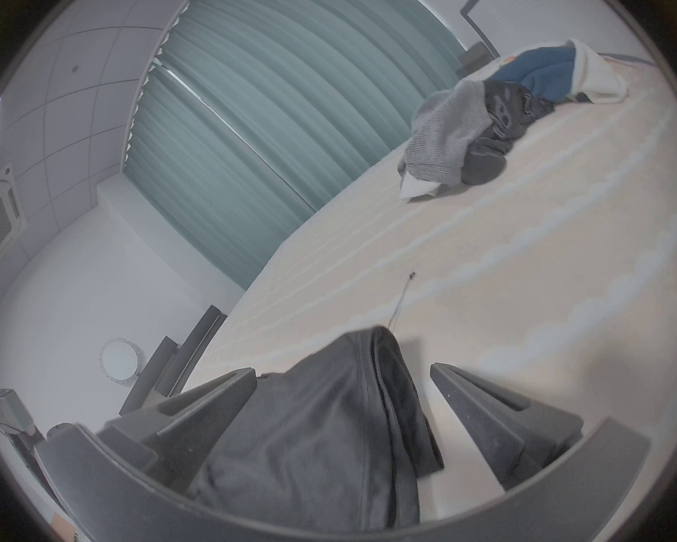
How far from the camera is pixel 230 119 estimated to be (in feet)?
3.925

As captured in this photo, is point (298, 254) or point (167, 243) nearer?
point (298, 254)

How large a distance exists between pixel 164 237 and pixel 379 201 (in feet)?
8.955

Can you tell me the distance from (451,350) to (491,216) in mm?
134

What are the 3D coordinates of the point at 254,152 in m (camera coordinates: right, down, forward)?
(-0.694, -0.982, 1.365)

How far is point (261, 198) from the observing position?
5.321ft

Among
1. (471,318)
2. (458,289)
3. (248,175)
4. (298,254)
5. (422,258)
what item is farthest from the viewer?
(248,175)

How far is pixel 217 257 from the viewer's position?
2194 millimetres

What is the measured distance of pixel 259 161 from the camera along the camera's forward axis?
141.0 cm

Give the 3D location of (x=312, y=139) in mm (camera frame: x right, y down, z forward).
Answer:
(-192, -979, 1251)

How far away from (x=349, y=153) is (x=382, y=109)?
0.387m

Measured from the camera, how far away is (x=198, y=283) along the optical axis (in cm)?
204.8

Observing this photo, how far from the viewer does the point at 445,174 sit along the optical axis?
0.644 feet

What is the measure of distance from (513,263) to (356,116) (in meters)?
1.461

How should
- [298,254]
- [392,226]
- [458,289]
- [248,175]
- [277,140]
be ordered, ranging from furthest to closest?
[248,175], [277,140], [298,254], [392,226], [458,289]

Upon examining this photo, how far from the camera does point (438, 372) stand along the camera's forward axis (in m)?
0.080

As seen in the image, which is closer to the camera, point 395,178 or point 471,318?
point 471,318

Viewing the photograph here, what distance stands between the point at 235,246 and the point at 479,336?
2326 mm

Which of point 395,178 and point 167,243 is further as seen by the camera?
point 167,243

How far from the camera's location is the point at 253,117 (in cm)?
117.9

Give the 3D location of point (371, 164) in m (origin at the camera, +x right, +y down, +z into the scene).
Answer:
(0.247, -0.790, 1.302)

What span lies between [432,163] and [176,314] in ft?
9.420

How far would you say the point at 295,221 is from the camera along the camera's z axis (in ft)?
5.629
